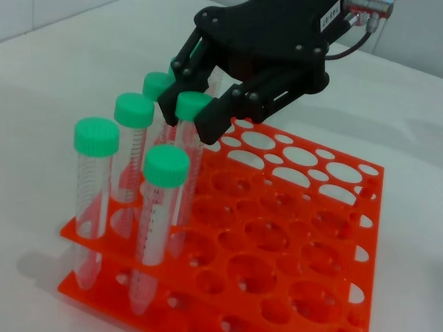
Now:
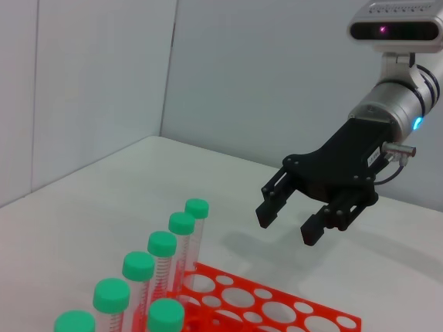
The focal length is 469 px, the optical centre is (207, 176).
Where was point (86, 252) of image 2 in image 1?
[94, 93]
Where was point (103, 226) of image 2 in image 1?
[112, 70]
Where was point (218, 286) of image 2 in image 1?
[238, 128]
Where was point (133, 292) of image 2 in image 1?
[153, 113]
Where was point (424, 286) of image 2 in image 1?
[442, 152]
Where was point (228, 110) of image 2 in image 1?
out of view
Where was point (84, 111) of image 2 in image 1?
out of view
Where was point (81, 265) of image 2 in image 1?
[90, 104]
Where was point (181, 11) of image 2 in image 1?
out of view
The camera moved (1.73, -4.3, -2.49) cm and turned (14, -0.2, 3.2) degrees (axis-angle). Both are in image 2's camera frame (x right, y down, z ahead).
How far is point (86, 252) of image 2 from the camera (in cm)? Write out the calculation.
Match in image 1: (94, 93)
Lens distortion: small
Corrected for the turn = (94, 93) rotated by (-14, 0.2, -3.2) degrees = (96, 215)
Shift in y = 215 - 252 = -37 px
Pixels from centre = 215 - 176 = 39 px
Depth = (focal length * move down - pixels from centre * move ahead) / shift = (469 * (-4.3) - 39 * (-2.49)) / (-37) = (-2016.7 - (-97.11)) / (-37) = -1919.59 / (-37) = 51.9 cm
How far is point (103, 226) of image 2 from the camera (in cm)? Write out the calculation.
Match in image 1: (112, 70)
Lens distortion: small
Corrected for the turn = (112, 70) rotated by (-14, 0.2, -3.2) degrees = (113, 192)
Shift in y = 192 - 226 = -34 px
Pixels from centre = 192 - 176 = 16 px
Depth = (focal length * move down - pixels from centre * move ahead) / shift = (469 * (-4.3) - 16 * (-2.49)) / (-34) = (-2016.7 - (-39.84)) / (-34) = -1976.86 / (-34) = 58.1 cm
